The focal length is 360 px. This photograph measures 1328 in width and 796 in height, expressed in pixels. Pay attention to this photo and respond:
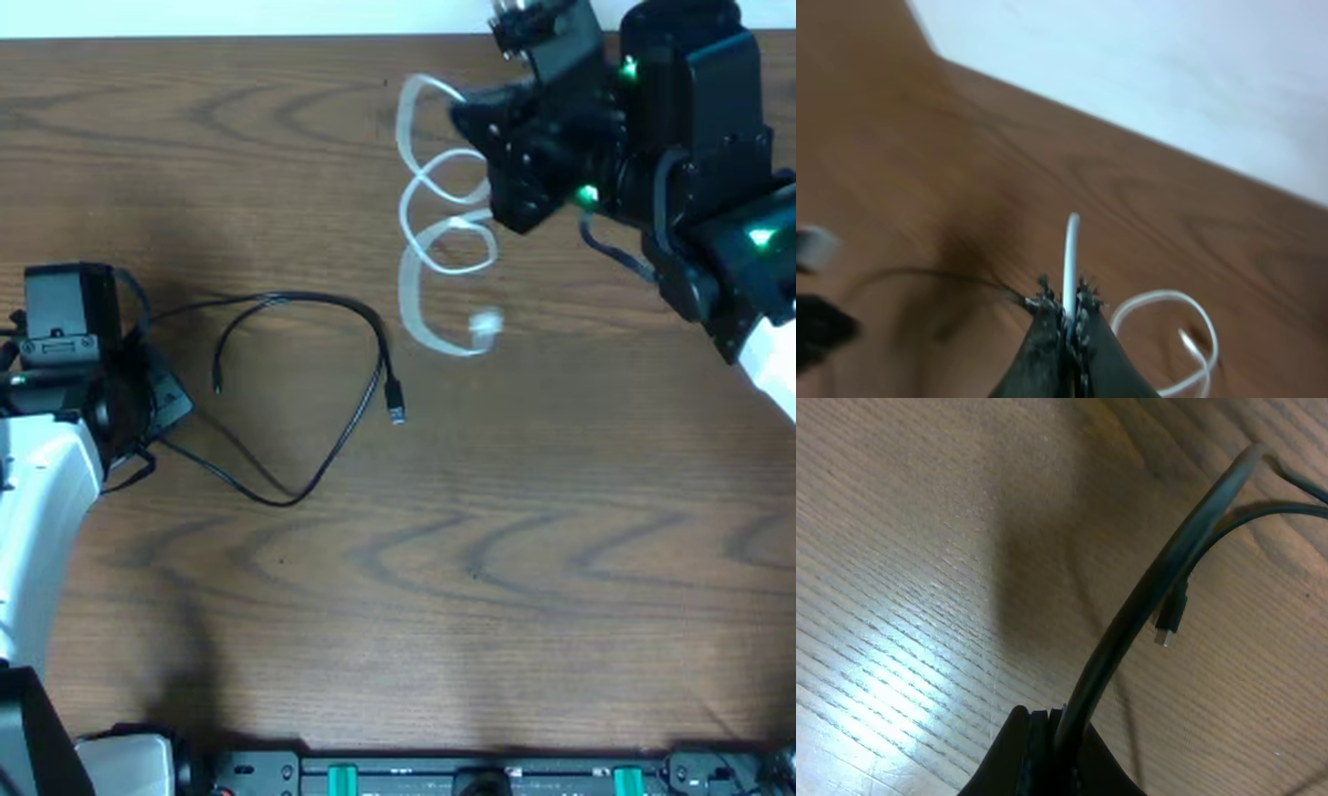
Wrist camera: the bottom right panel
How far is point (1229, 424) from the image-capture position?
176 millimetres

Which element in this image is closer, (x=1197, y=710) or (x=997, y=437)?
(x=997, y=437)

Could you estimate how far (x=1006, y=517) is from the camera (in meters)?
0.162

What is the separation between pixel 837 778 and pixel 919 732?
0.043m

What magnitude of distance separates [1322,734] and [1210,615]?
97 millimetres

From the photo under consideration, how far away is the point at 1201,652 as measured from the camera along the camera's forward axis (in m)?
0.185

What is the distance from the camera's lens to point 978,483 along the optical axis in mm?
158

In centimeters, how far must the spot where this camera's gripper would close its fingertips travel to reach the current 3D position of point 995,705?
8.0

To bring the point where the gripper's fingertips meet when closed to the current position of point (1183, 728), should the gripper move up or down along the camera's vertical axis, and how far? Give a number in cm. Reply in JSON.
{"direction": "down", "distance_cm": 3.4}

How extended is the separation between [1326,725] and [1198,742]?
75 mm

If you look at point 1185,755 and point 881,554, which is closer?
point 881,554

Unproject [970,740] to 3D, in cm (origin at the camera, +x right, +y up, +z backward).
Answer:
(-4.4, -6.8, -16.9)

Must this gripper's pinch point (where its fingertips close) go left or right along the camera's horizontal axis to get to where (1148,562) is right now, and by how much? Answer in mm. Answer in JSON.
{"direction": "right", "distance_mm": 47}

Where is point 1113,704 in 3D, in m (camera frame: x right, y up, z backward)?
(0.025, -0.053, -0.179)

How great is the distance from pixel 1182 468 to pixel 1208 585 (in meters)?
0.058

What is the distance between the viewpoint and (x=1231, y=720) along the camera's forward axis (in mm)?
192

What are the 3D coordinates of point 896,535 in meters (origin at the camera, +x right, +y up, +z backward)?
(-0.073, 0.027, -0.154)

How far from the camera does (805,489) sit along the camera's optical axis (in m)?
0.146

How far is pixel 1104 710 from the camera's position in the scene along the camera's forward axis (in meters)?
0.179

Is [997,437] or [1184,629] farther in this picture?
[1184,629]

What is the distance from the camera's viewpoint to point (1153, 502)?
173 mm

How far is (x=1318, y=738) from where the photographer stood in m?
0.202

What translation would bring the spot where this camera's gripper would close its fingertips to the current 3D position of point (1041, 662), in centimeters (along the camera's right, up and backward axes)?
(-0.4, 0.3, -7.6)

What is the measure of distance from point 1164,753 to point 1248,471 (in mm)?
147

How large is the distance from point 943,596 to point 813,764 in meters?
0.097
